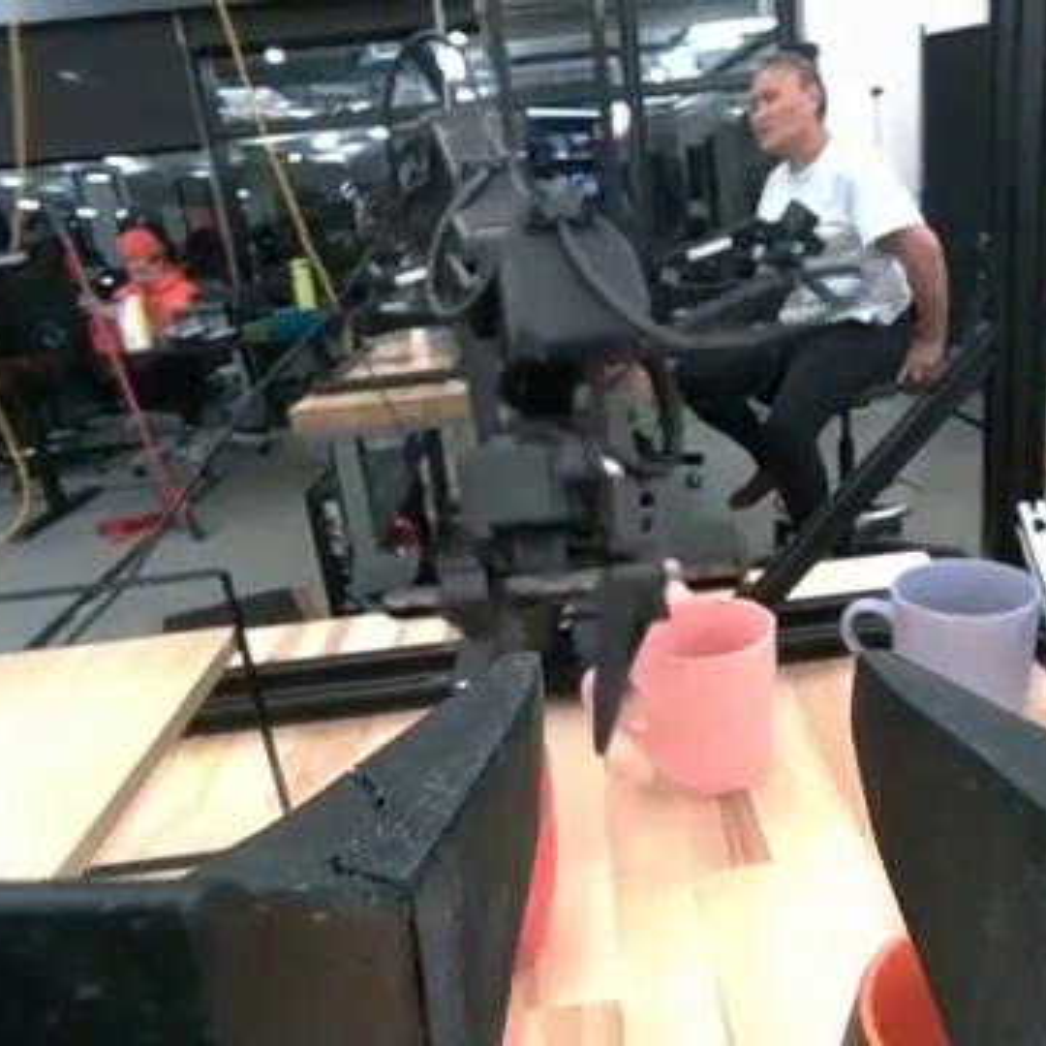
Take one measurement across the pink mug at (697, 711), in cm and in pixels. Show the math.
True size: about 11.7 cm
Edge pixels: (697, 599), (697, 794)
Size in the image = 794 - 599 = 195 px
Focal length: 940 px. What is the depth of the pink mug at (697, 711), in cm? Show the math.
Distance from the camera = focal length * true size / size in the image = 940 * 11.7 / 195 = 56.4 cm
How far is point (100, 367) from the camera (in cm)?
367.8
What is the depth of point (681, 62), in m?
3.591
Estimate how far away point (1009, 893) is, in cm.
7.2
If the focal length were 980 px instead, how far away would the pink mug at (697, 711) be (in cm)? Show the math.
Distance from the camera = focal length * true size / size in the image = 980 * 11.7 / 195 = 58.8 cm
